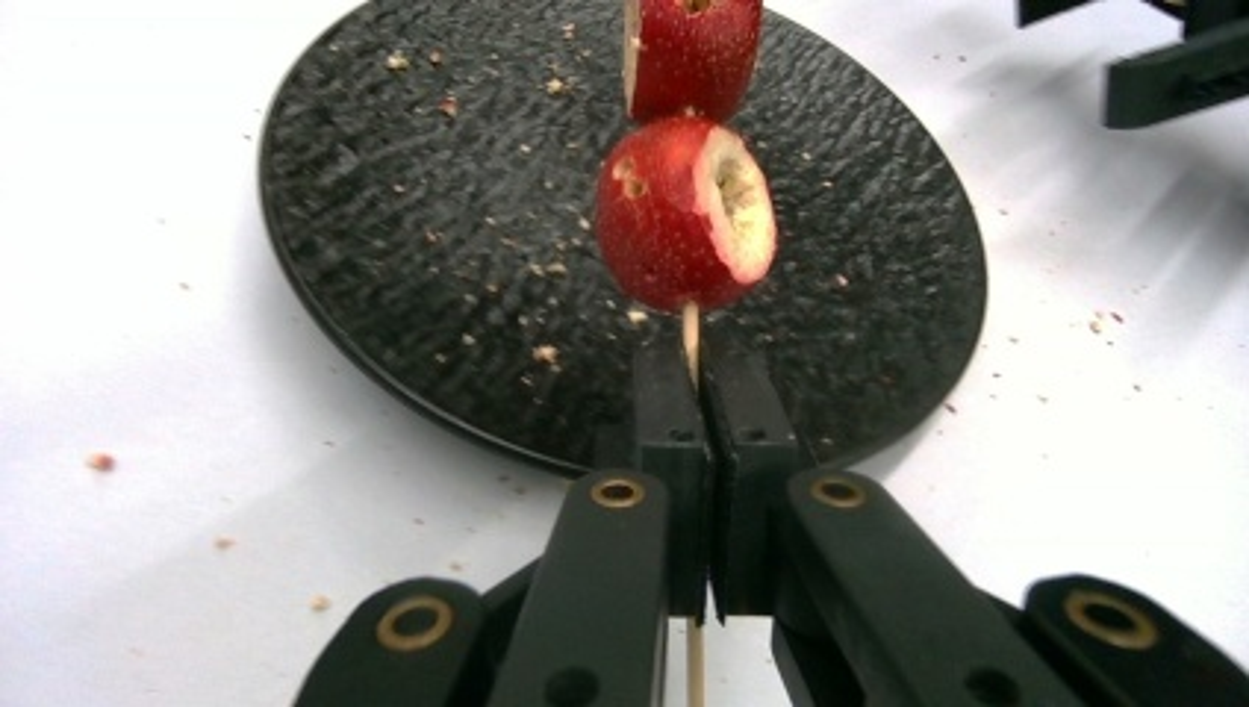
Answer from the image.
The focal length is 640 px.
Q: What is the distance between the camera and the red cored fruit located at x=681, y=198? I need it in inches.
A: 3 inches
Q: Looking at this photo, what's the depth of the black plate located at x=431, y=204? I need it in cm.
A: 17 centimeters
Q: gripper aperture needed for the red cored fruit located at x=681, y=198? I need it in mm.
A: 26 millimeters
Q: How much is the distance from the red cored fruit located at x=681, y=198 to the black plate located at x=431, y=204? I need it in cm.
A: 11 centimeters
